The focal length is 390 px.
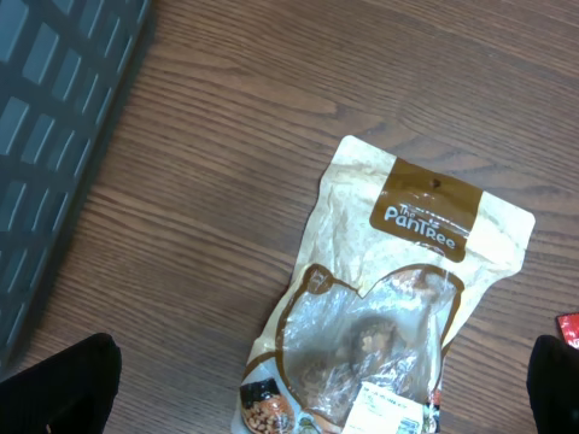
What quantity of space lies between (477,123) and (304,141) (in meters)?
0.137

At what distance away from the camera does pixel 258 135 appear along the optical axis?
11.94 inches

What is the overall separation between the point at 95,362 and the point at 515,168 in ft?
1.015

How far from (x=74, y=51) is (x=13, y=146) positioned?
0.188 ft

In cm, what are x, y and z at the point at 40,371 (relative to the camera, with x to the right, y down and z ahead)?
(-4.6, 2.9, 7.5)

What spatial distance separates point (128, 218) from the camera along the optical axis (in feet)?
0.987

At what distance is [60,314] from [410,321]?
25.2 centimetres

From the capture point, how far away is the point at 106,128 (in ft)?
0.913

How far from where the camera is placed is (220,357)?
0.948ft

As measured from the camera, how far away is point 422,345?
0.266 m

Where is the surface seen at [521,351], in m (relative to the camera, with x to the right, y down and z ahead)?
(0.175, 0.102, 0.281)

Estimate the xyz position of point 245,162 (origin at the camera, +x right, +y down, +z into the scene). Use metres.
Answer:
(-0.033, -0.042, 0.302)

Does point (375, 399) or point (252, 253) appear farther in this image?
point (252, 253)

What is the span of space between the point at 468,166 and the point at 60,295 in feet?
1.052

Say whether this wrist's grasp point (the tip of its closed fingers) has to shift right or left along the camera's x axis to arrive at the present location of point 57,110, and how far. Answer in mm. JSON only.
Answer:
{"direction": "left", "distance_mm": 126}

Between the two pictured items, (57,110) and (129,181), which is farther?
(129,181)

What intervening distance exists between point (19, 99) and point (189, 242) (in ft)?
0.471

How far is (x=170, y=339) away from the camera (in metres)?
0.292

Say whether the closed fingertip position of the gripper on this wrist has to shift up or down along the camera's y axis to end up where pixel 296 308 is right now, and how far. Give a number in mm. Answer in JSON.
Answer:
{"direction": "down", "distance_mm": 31}

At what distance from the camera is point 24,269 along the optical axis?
235 millimetres

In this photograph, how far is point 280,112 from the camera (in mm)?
305

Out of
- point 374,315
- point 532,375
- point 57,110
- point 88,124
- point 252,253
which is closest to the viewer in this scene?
point 532,375

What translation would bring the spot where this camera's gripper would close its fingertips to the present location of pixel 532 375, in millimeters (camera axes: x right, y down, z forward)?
(51, 4, -7)

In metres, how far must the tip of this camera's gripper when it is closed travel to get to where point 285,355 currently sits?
0.189

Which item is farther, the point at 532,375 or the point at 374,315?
the point at 374,315

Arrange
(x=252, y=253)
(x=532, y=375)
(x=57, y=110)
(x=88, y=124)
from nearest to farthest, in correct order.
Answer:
(x=532, y=375) < (x=57, y=110) < (x=88, y=124) < (x=252, y=253)

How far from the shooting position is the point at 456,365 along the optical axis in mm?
282
